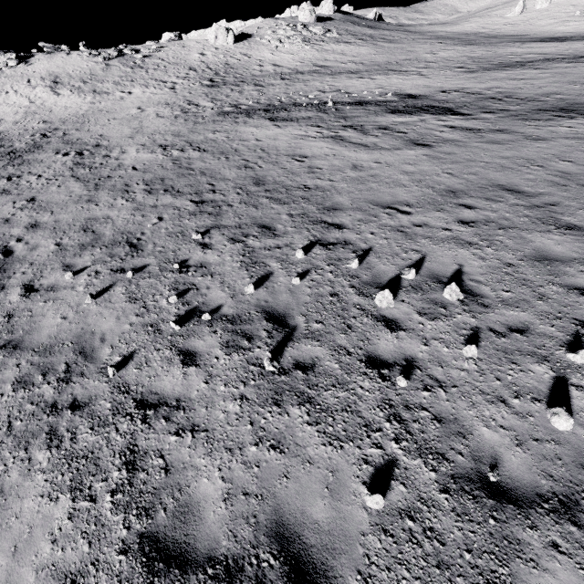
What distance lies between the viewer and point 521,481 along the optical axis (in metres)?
3.78

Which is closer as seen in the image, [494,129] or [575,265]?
[575,265]

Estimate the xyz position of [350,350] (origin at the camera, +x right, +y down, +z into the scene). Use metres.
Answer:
(1.12, 1.12, 5.54)

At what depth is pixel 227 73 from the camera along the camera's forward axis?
35.8m

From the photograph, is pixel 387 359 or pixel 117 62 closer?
pixel 387 359

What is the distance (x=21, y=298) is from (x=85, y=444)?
550 centimetres

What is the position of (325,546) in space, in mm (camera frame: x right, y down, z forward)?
(398, 3039, 3492)

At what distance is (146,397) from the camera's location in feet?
17.1

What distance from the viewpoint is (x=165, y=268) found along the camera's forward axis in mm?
8195

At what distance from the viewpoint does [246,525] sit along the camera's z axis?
12.2 ft

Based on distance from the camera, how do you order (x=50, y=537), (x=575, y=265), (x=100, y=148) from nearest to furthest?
1. (x=50, y=537)
2. (x=575, y=265)
3. (x=100, y=148)

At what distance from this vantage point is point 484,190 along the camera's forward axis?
9.85m

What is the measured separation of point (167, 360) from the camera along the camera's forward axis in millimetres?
5785

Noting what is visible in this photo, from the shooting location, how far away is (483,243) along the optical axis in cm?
766

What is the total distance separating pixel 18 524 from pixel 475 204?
1233cm

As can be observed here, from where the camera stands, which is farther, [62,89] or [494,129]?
[62,89]

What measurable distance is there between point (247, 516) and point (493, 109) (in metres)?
22.7

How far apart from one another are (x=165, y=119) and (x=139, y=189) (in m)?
14.5

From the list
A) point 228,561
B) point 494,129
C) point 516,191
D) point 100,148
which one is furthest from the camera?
point 100,148

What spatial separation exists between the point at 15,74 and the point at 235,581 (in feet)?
187

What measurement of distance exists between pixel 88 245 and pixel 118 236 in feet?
3.09

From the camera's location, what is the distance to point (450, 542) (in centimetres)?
341

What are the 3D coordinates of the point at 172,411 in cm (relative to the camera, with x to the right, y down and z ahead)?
(-203, 203, 498)
